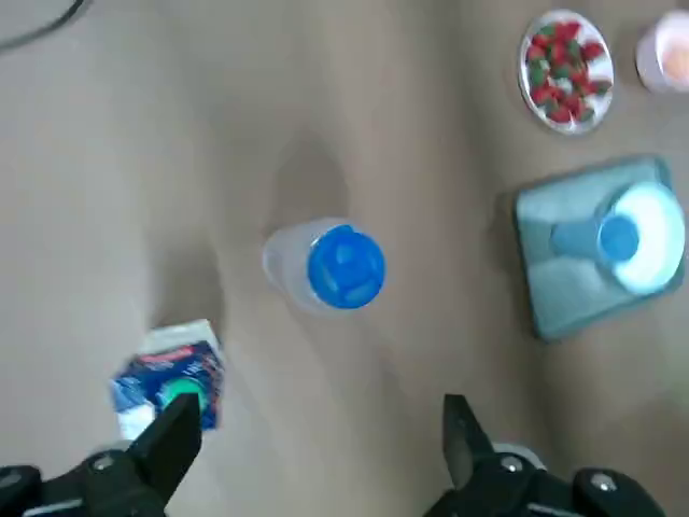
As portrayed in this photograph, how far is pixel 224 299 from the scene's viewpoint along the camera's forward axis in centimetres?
53.9

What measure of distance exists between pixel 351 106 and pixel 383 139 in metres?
0.065

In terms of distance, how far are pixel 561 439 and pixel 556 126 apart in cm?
53.2

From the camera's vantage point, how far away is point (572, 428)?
2.378 feet

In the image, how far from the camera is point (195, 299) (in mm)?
528

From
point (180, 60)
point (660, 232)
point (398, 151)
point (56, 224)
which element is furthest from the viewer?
point (660, 232)

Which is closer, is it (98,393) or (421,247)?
(98,393)

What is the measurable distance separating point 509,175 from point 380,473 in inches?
19.72

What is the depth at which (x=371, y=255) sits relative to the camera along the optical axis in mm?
333

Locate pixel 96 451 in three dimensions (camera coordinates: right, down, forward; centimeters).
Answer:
(-30.3, 22.7, 50.1)

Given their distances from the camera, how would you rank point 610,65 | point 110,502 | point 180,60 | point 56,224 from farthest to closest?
point 610,65 → point 180,60 → point 56,224 → point 110,502

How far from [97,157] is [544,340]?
0.707 metres

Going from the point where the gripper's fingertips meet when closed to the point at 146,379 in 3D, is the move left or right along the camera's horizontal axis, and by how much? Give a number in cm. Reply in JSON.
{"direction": "left", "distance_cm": 15.6}

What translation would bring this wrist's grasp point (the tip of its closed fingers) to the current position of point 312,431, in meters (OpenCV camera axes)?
(-0.039, 0.183, 0.427)

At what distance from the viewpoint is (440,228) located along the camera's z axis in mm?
630

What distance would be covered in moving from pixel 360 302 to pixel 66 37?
18.20 inches

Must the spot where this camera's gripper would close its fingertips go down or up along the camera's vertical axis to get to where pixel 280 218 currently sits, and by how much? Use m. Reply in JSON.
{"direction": "up", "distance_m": 0.112}

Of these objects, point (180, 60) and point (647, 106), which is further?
point (647, 106)

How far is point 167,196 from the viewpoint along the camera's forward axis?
513 mm

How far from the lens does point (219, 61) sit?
525 mm

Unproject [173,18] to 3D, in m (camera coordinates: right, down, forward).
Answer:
(-0.211, -0.301, 0.507)

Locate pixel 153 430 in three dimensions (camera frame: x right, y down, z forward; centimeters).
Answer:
(-5.3, 4.5, 11.3)

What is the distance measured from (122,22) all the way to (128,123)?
118 millimetres

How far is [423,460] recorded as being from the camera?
63.8 cm

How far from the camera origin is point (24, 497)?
0.089m

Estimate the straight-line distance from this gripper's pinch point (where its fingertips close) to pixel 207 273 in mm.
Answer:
414
